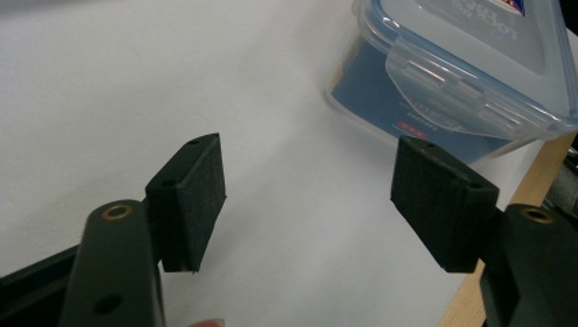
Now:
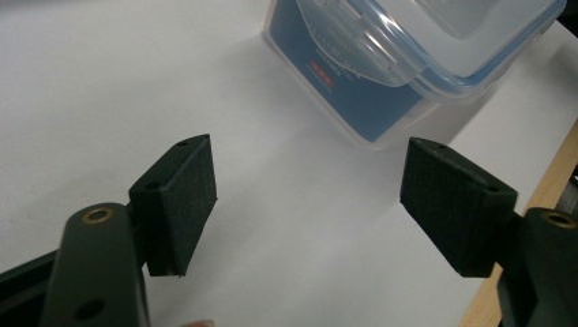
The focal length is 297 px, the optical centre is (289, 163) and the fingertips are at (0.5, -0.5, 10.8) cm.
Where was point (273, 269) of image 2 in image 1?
[277, 266]
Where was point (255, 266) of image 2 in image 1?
[261, 263]
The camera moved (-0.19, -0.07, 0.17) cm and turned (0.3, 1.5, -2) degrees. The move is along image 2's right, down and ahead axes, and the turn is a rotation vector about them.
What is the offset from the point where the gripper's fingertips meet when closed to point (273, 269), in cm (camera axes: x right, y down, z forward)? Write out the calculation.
Match in image 1: (277, 266)
Lens distortion: small
Corrected for the turn = (277, 266) rotated by (-0.3, -1.5, 2) degrees = (266, 267)
Parallax in x = 266 - 273 = -7 px, too small to triangulate
Depth by eye ≈ 13.2 cm
Right of the camera = (x - centre x) · depth / focal length = (273 - 289) · 13.2 / 297 = -0.7 cm
Down from the camera = (y - centre y) · depth / focal length = (269 - 163) · 13.2 / 297 = 4.7 cm
From the fingertips = (right, down, depth) - fingertips = (-0.7, 4.7, 13.2) - (0.5, -0.5, 10.8) = (-1.2, 5.2, 2.4) cm
Between the fingers? no
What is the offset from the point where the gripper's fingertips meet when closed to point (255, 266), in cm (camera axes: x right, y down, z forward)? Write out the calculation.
Match in image 1: (261, 263)
Lens distortion: small
Corrected for the turn = (261, 263) rotated by (-0.3, -1.5, 2) degrees = (250, 264)
Parallax in x = 250 - 255 = -5 px, too small to triangulate
Depth by eye ≈ 13.0 cm
Right of the camera = (x - centre x) · depth / focal length = (255 - 289) · 13.0 / 297 = -1.5 cm
Down from the camera = (y - centre y) · depth / focal length = (266 - 163) · 13.0 / 297 = 4.5 cm
From the fingertips = (right, down, depth) - fingertips = (-1.5, 4.5, 13.0) - (0.5, -0.5, 10.8) = (-2.0, 5.0, 2.2) cm
Between the fingers? no
